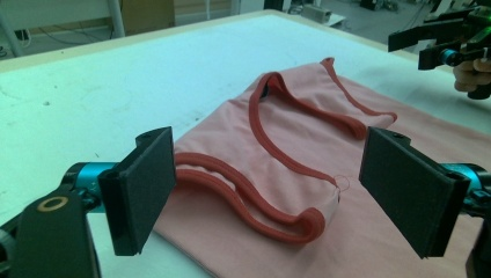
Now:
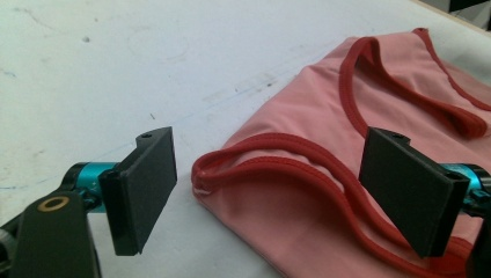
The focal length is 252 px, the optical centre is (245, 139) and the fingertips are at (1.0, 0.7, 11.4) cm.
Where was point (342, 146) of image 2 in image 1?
[237, 156]
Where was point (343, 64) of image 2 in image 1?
[252, 95]
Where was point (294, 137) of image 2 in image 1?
[194, 154]
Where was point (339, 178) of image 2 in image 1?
[232, 180]
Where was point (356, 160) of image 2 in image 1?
[251, 166]
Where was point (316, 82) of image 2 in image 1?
[232, 112]
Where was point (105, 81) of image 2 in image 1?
[60, 133]
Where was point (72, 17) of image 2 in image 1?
[35, 88]
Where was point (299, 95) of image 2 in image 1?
[210, 124]
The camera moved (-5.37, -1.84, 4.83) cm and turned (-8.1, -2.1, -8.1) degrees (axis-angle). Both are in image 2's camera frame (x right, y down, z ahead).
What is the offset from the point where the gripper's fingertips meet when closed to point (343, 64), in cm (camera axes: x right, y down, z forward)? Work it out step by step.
Same point in image 1: (252, 95)
Lens distortion: small
Corrected for the turn = (252, 95) rotated by (8.1, 2.1, 8.1) degrees = (271, 59)
Disparity in x = 271 − 343 = -72 px
Pixels from centre = 271 − 245 = 26 px
Depth = (focal length × move right − pixels from centre × move ahead) / disparity = (252 × (-5.37) − 26 × 4.83) / (-72) = (-1353.24 − 125.58) / (-72) = -1478.82 / (-72) = 20.5 cm
Right of the camera = (x − centre x) × depth / focal length = (343 − 245) × 20.5 / 252 = 8.0 cm
Down from the camera = (y − centre y) × depth / focal length = (64 − 139) × 20.5 / 252 = -6.1 cm
Offset = (right, down, depth) − fingertips = (8.0, -6.1, 20.5) − (1.0, 0.7, 11.4) = (7.0, -6.8, 9.1) cm
Is that point where the fingertips would close? no
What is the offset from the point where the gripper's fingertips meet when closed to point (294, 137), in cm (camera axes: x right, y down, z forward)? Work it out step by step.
Same point in image 1: (194, 154)
Lens distortion: small
Corrected for the turn = (194, 154) rotated by (8.1, 2.1, 8.1) degrees = (204, 112)
Disparity in x = 204 − 294 = -90 px
Pixels from centre = 204 − 245 = -41 px
Depth = (focal length × move right − pixels from centre × move ahead) / disparity = (252 × (-5.37) − (-41) × 4.83) / (-90) = (-1353.24 − (-198.03)) / (-90) = -1155.21 / (-90) = 12.8 cm
Right of the camera = (x − centre x) × depth / focal length = (294 − 245) × 12.8 / 252 = 2.5 cm
Down from the camera = (y − centre y) × depth / focal length = (137 − 139) × 12.8 / 252 = -0.1 cm
Offset = (right, down, depth) − fingertips = (2.5, -0.1, 12.8) − (1.0, 0.7, 11.4) = (1.5, -0.8, 1.4) cm
Is that point where the fingertips would close? no
